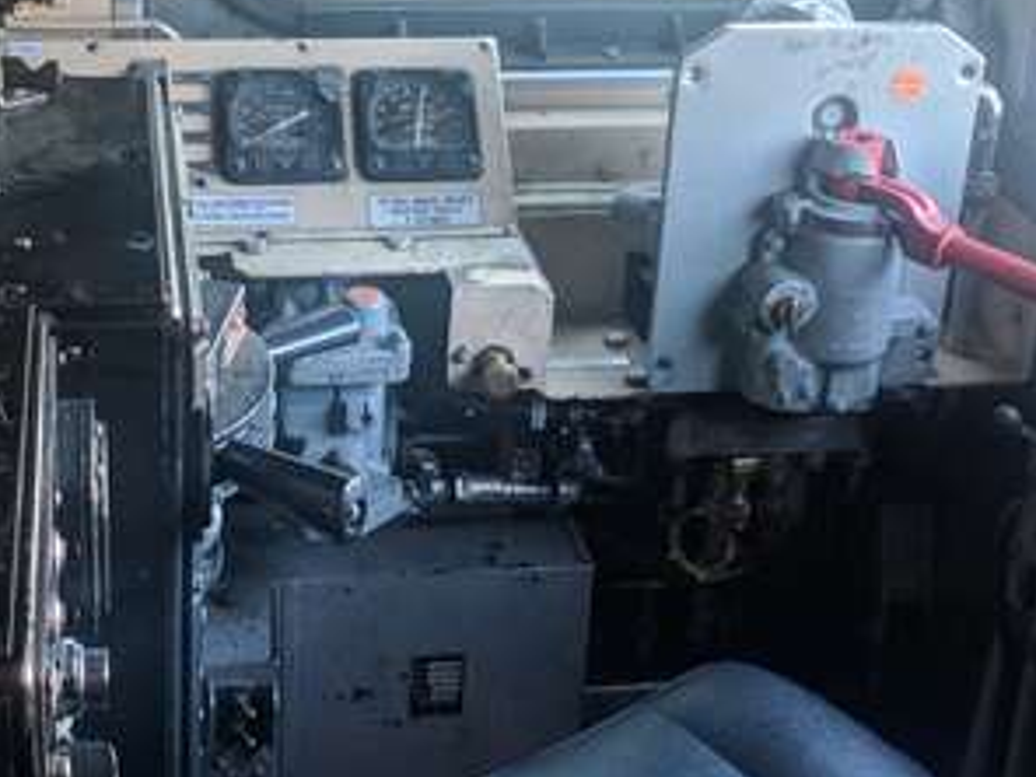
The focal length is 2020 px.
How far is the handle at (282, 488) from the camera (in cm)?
166.0
